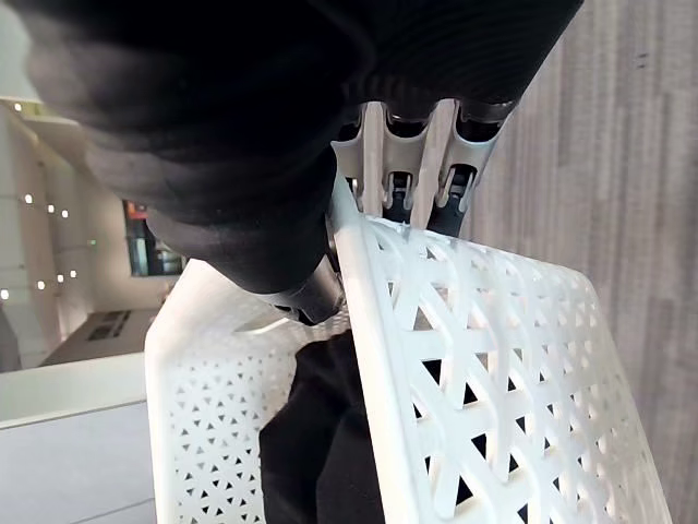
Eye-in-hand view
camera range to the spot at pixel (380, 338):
73 millimetres
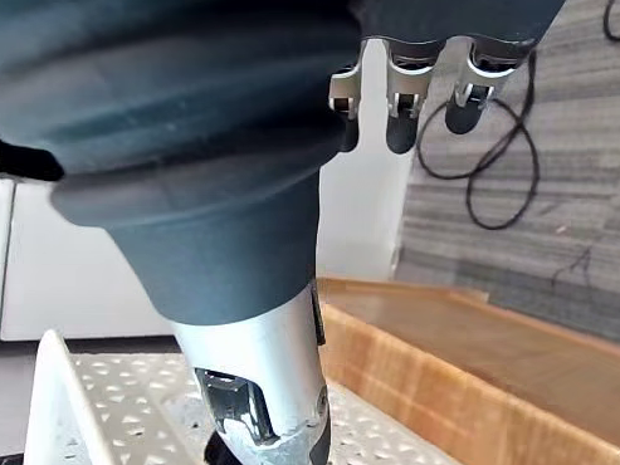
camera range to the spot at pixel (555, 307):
547 millimetres
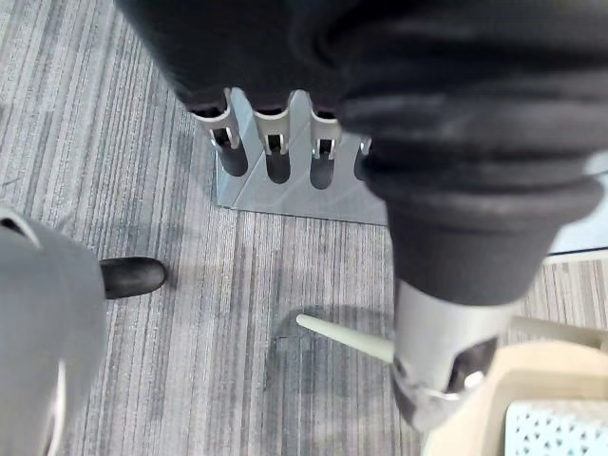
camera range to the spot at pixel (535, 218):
47 millimetres
